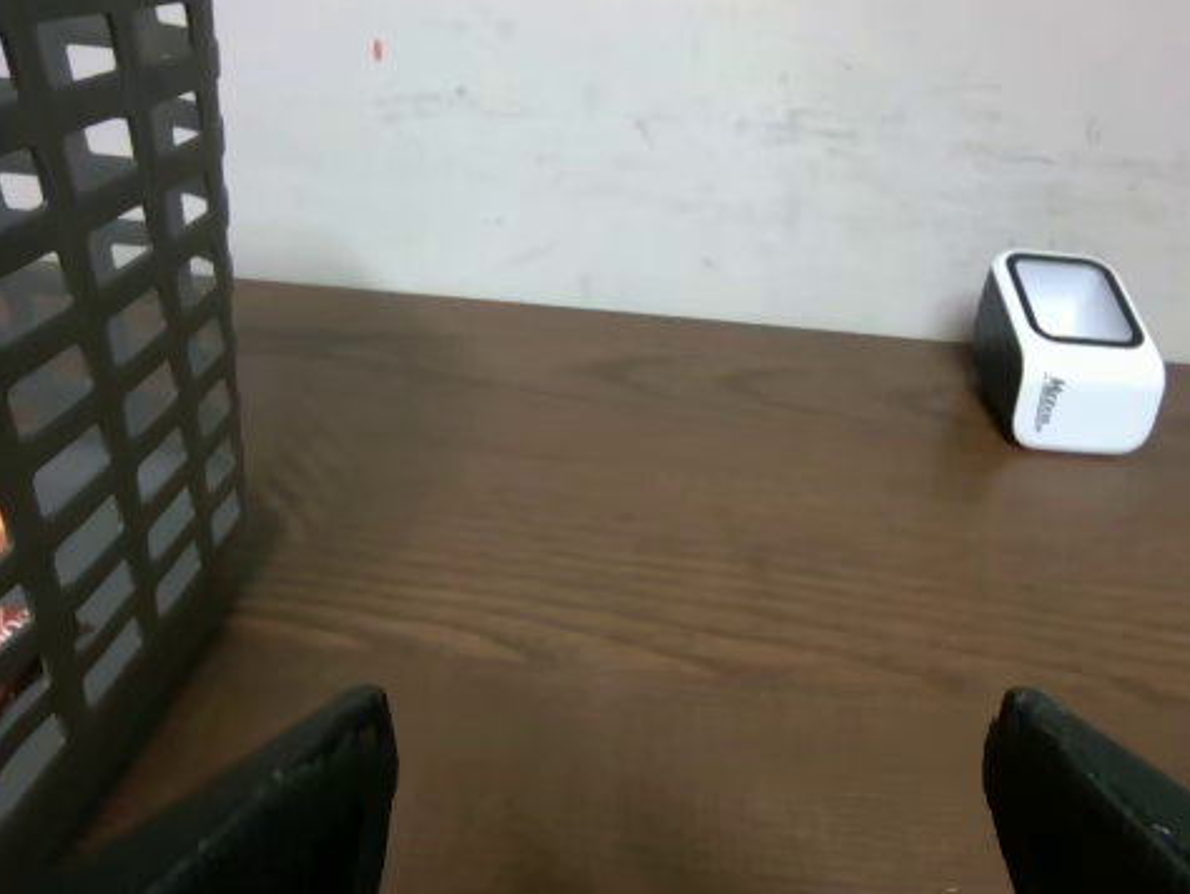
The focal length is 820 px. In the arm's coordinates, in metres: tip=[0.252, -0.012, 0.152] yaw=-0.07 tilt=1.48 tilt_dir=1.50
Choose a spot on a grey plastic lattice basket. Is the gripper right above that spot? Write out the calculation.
Grey plastic lattice basket: pixel (36, 603)
Where the gripper would land: below the image
Error right in the image ≈ -0.150 m
Error up in the image ≈ 0.082 m
Image right, in the arm's axes = (cos(yaw), sin(yaw)) = (cos(-0.07), sin(-0.07)) = (0.998, -0.070)
Image up, in the arm's axes = (-sin(yaw), cos(yaw)) = (0.070, 0.998)
Move = error right × image right + error up × image up = -0.150 × (0.998, -0.070) + 0.082 × (0.070, 0.998) = (-0.144, 0.092) m
Goal = tip + move = (0.252, -0.012) + (-0.144, 0.092) = (0.108, 0.080) m
Length of the move = √((-0.144)² + 0.092²) = 0.171 m
Lined up (within 0.02 m)? 0.171 ≥ 0.02, so no
